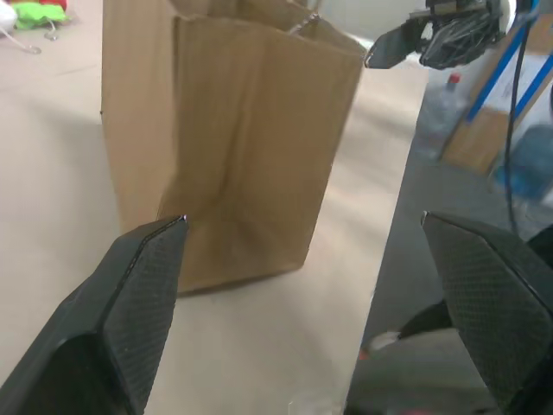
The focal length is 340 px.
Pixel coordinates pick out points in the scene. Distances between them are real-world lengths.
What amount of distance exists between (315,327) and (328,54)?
0.15 meters

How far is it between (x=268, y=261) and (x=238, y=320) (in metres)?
0.04

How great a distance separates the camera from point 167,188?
0.14 m

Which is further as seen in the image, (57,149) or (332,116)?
(57,149)

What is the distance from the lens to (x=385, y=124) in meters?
0.46

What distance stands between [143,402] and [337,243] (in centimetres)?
20.5

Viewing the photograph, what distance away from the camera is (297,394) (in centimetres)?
16.6

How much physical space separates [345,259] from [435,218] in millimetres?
155

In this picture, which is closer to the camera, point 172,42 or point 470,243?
point 470,243

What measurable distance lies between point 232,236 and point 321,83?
8.8 cm

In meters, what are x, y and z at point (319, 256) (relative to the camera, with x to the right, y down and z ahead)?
(0.031, 0.036, 0.244)

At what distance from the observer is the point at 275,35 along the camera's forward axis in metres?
0.13

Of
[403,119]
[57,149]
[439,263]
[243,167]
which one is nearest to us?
[439,263]

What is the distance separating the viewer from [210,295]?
198 mm

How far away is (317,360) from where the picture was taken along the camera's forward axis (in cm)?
18.2

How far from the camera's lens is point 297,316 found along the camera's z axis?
201 millimetres

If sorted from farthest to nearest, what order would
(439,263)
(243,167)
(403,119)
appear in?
1. (403,119)
2. (243,167)
3. (439,263)

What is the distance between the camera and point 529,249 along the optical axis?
0.07 metres

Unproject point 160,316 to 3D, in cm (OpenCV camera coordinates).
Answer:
(-2.6, 2.5, 7.6)

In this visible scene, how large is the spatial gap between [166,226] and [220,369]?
0.11 metres

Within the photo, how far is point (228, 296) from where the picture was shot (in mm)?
200

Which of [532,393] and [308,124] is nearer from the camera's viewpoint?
[532,393]

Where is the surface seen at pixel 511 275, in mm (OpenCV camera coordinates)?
(46, 13, 65)
